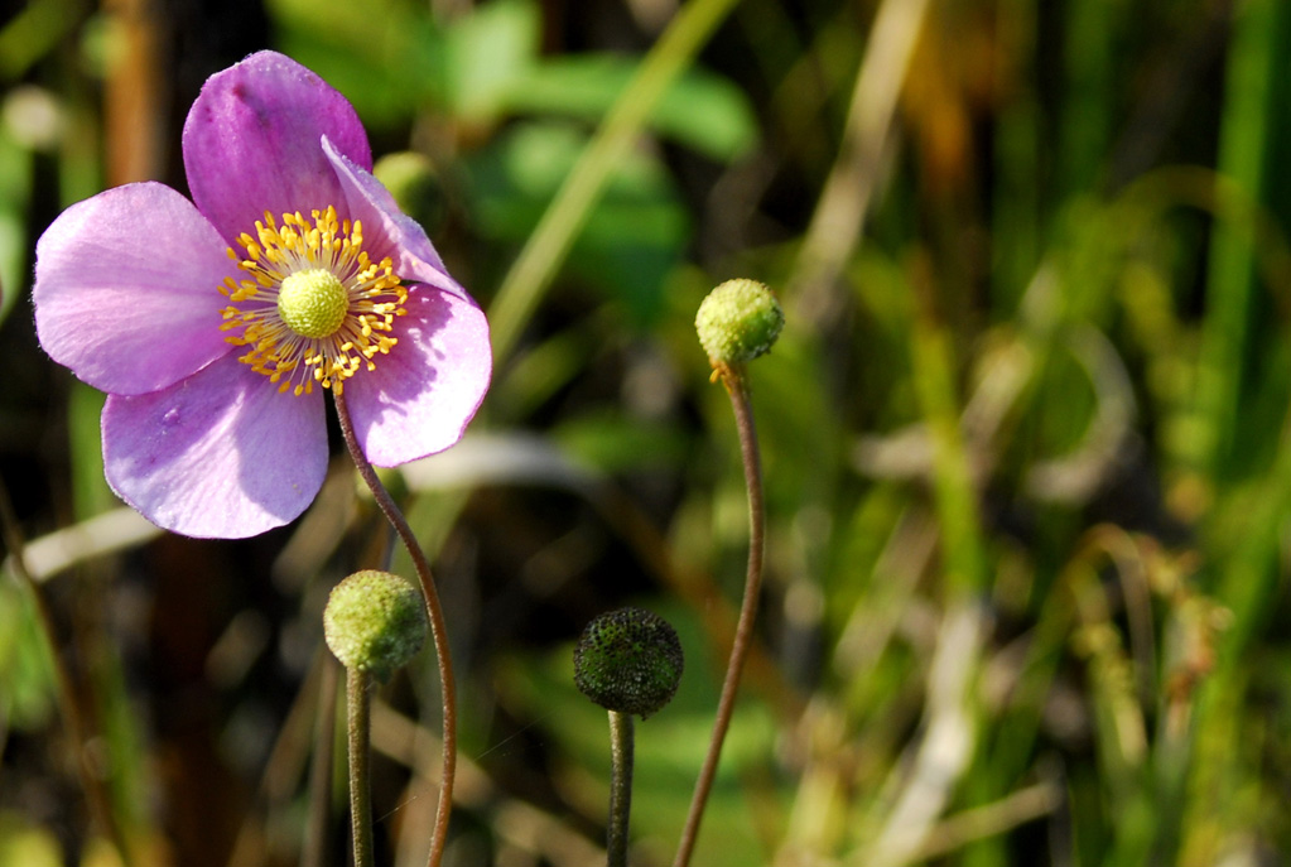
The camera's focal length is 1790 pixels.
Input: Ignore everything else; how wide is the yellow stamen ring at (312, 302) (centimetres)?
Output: 2.1
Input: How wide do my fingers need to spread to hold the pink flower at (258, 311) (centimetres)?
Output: 5.5
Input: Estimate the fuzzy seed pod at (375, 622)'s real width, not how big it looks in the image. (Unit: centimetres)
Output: 1.1
